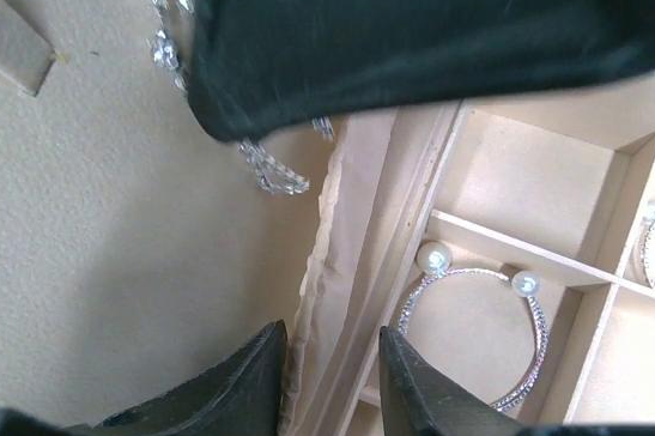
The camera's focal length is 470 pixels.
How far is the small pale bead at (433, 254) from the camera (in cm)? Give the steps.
True span ~ 1.4 cm
Opposite edges: (433, 242), (433, 273)
Span in the image = 273 - 242 = 31 px
Depth = focal length * true span / span in the image = 470 * 1.4 / 31 = 21.2 cm
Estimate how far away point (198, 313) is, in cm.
12.1
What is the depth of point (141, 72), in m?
0.086
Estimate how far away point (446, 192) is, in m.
0.234
